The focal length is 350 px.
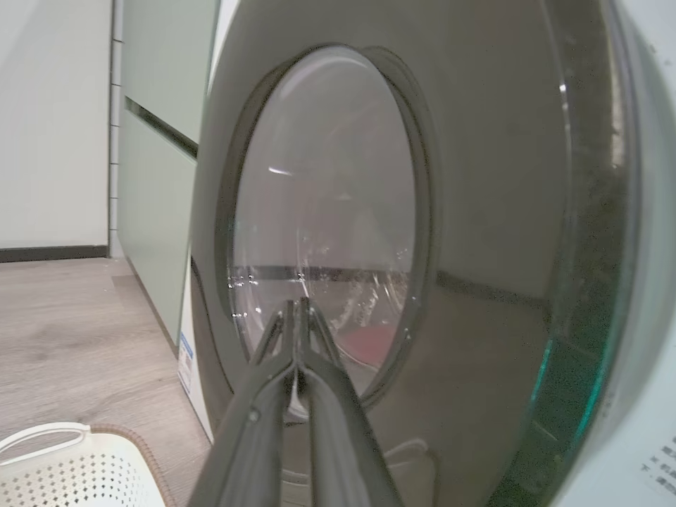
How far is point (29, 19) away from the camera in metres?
0.673

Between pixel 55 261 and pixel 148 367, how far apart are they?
524 millimetres

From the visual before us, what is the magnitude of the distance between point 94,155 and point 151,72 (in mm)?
450

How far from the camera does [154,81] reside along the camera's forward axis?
0.596 meters

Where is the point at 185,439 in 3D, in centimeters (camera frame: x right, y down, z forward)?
(-28.2, 34.8, 60.9)

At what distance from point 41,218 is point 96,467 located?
0.816 meters

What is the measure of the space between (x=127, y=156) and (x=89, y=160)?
19.8 cm

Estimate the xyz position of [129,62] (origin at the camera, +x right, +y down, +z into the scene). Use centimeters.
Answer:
(-47.2, -43.8, 71.9)

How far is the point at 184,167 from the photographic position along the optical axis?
0.546 m

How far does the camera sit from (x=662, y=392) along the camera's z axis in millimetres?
169

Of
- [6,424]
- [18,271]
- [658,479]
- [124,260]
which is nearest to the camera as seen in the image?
[658,479]

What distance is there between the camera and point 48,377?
2.005 feet

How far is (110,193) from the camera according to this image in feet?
3.169

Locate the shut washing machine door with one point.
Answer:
(477, 211)

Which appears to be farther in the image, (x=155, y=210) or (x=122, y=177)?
(x=122, y=177)

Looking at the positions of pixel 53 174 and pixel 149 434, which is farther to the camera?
pixel 53 174

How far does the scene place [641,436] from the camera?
0.175 metres

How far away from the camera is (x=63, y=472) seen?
1.306ft
